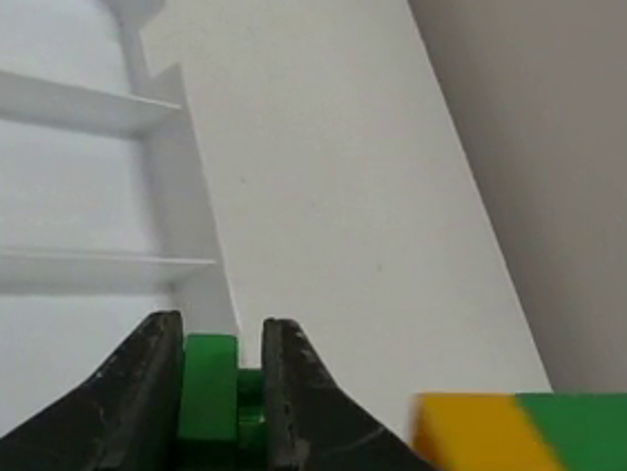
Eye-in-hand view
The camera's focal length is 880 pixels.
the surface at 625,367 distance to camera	70 centimetres
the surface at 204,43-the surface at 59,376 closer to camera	The surface at 59,376
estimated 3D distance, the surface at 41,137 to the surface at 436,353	31 centimetres
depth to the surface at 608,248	70 centimetres
